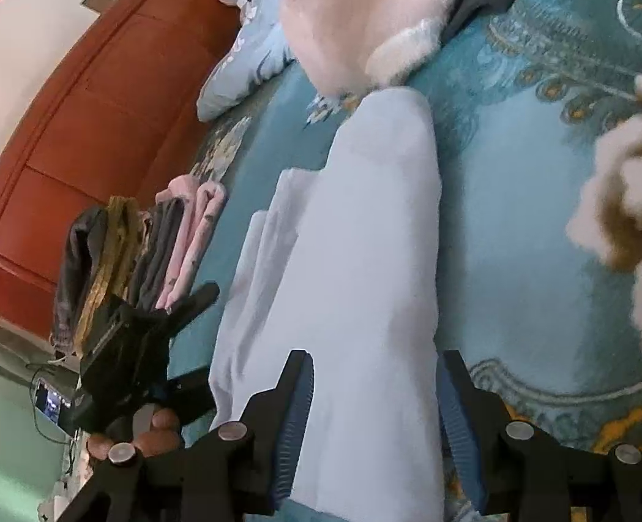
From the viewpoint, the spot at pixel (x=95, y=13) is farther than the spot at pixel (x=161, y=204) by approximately 44.4cm.
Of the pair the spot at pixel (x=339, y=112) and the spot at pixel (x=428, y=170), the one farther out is the spot at pixel (x=339, y=112).
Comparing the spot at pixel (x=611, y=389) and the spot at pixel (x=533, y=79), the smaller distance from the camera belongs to the spot at pixel (x=611, y=389).
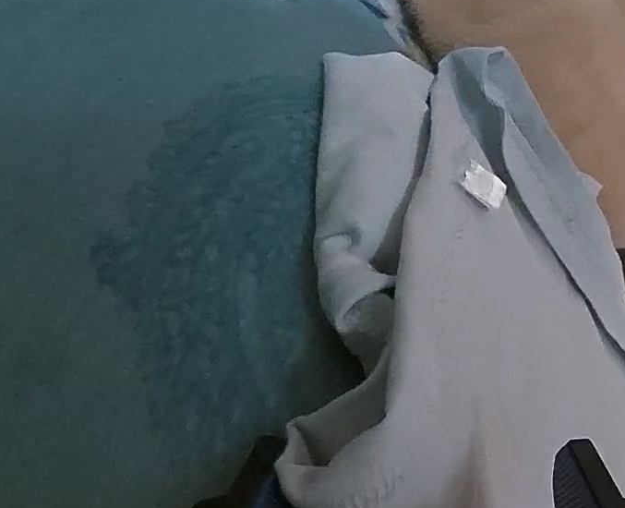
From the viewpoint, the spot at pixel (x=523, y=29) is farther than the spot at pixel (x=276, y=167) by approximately 9.1cm.
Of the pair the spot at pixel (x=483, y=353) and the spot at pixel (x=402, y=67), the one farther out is the spot at pixel (x=402, y=67).
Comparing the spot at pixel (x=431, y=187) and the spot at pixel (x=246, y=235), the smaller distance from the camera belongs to the spot at pixel (x=246, y=235).
